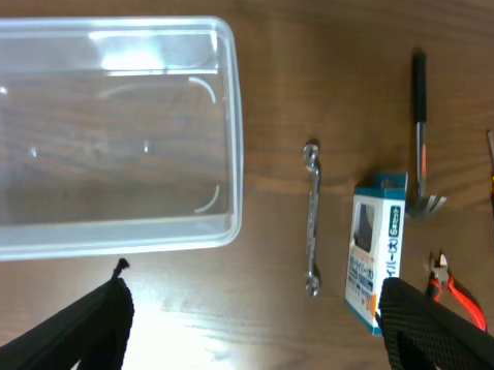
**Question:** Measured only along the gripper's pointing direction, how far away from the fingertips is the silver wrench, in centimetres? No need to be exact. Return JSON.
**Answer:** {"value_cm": 28}

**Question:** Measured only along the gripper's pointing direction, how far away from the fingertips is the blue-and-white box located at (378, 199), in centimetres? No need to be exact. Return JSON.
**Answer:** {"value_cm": 20}

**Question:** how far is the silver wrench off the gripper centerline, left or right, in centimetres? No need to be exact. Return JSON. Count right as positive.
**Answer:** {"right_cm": 6}

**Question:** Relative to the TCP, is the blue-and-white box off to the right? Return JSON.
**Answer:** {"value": true}

